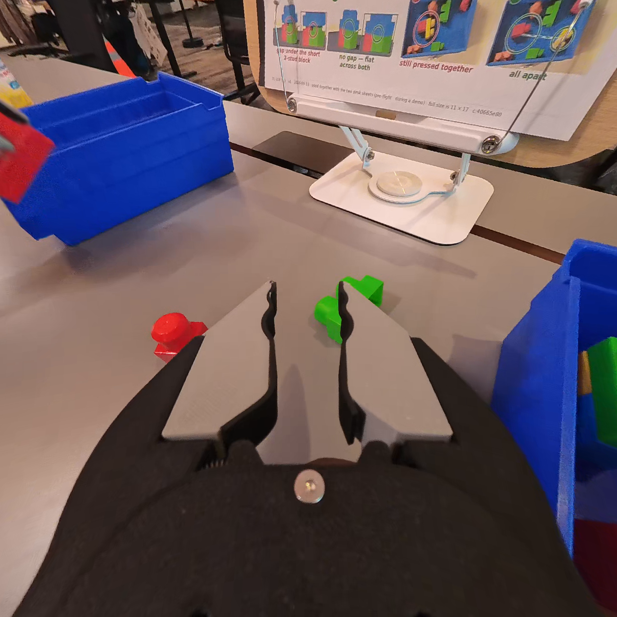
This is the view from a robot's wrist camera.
<question>Is it the case that pixel (18, 17) lies farther from the camera than pixel (229, 205)?
A: No
B: Yes</question>
<answer>B</answer>
<question>What is the true 3D distance from pixel (361, 225) to pixel (582, 79)?
A: 10 centimetres
B: 21 centimetres</question>
<answer>B</answer>
<question>How far away does pixel (361, 225) sit from the point where this was shot?
A: 69 centimetres
B: 139 centimetres
C: 34 centimetres</question>
<answer>C</answer>
<question>Report the depth value at pixel (398, 172).
A: 18 centimetres
B: 38 centimetres
C: 81 centimetres</question>
<answer>B</answer>
<question>I need to know which is nearer the camera, pixel (441, 321) or pixel (582, 79).
A: pixel (441, 321)
B: pixel (582, 79)</question>
<answer>B</answer>
